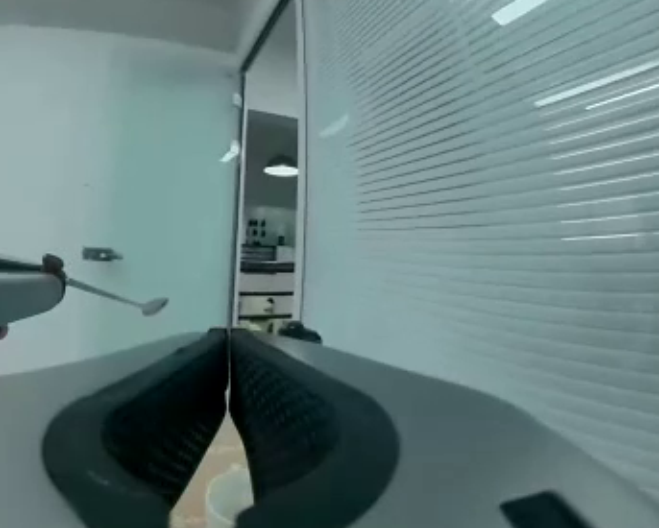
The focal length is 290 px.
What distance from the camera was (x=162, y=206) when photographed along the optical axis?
1535mm

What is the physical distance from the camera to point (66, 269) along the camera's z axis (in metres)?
1.286

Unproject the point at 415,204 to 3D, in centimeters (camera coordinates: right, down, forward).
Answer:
(18.2, -11.7, 61.9)

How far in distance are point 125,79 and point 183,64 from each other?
425 mm

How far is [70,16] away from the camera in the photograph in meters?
1.015

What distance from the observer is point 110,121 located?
1.272 metres

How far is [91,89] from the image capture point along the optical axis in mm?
1162

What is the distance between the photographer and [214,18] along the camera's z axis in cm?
167.3

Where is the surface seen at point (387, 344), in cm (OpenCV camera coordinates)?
(13.0, 17.9, 69.0)

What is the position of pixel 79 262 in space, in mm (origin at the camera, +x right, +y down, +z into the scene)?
(-1446, 76, 1323)

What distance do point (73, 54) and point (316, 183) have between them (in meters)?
1.904

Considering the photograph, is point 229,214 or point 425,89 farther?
point 229,214

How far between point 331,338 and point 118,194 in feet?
4.837

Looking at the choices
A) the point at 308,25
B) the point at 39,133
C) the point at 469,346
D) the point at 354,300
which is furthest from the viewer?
the point at 39,133

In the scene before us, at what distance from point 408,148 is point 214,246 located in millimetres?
1451

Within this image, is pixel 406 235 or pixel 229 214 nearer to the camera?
pixel 406 235

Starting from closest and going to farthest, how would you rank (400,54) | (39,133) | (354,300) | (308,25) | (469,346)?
(469,346), (400,54), (354,300), (308,25), (39,133)

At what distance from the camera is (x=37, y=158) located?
42.03 inches

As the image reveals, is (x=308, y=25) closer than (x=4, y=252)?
Yes

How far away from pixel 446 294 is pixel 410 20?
1.958 feet

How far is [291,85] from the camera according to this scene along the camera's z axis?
208.4 centimetres

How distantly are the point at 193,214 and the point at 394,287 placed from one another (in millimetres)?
1416

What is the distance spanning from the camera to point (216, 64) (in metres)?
1.592
